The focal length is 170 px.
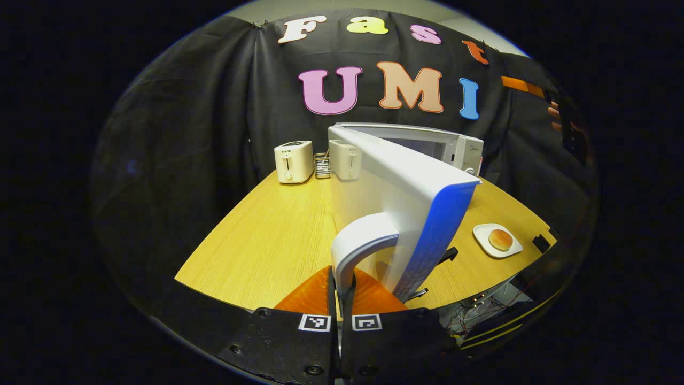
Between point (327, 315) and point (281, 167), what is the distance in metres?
0.614

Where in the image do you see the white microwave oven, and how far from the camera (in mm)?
(459,147), 348 mm

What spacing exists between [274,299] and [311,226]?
0.734 feet

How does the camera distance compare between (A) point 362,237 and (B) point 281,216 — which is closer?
(A) point 362,237

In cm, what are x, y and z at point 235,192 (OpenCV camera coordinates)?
(-51.7, -1.8, 71.7)

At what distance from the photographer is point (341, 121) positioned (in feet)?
2.435

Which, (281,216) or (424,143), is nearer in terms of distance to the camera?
(424,143)

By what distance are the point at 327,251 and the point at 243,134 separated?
0.760 metres

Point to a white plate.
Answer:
[488, 247]

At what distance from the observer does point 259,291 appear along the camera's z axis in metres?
0.215

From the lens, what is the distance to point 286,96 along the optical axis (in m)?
0.676

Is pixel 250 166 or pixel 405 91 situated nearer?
pixel 405 91

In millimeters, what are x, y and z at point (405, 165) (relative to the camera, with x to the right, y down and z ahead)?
(32, -18, 81)

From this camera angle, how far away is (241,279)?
0.756ft

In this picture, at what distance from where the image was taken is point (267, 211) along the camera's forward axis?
1.515ft

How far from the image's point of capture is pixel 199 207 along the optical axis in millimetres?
468

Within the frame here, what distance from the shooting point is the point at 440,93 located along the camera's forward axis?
60.2 centimetres

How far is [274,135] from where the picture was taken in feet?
2.535

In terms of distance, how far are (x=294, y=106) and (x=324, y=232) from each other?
70.4 centimetres
